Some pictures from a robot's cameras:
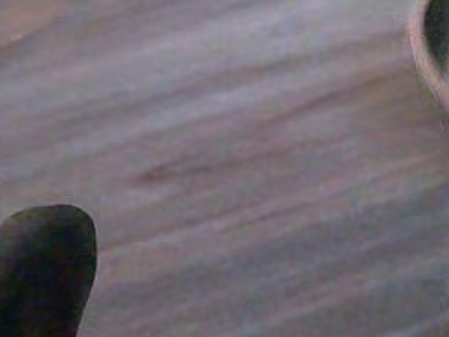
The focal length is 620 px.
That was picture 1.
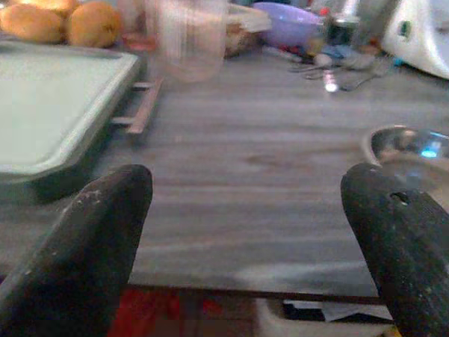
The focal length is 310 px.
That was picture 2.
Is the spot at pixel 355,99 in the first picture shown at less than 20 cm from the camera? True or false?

False

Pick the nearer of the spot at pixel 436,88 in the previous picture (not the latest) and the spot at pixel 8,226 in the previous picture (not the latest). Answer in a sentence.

Checking the spot at pixel 436,88 in the previous picture (not the latest) against the spot at pixel 8,226 in the previous picture (not the latest), the one with less depth is the spot at pixel 8,226 in the previous picture (not the latest).

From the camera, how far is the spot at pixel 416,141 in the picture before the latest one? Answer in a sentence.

The spot at pixel 416,141 in the picture before the latest one has a depth from the camera of 23.8 cm.

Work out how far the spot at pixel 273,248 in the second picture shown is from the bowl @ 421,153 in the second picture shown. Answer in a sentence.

The distance separating the spot at pixel 273,248 in the second picture shown and the bowl @ 421,153 in the second picture shown is roughly 20.2 cm.

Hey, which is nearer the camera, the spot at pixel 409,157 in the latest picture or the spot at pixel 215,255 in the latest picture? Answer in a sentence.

Between the spot at pixel 409,157 in the latest picture and the spot at pixel 215,255 in the latest picture, the one more in the foreground is the spot at pixel 215,255 in the latest picture.

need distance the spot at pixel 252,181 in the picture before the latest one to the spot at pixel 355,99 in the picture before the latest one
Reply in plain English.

Straight-line distance, the spot at pixel 252,181 in the picture before the latest one to the spot at pixel 355,99 in the picture before the latest one: 6.9 cm.

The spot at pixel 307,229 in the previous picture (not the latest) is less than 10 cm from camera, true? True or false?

False

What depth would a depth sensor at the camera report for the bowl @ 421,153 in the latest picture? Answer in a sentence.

The depth of the bowl @ 421,153 in the latest picture is 29.1 cm.

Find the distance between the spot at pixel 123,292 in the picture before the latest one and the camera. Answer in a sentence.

The spot at pixel 123,292 in the picture before the latest one has a depth from the camera of 19.4 cm.

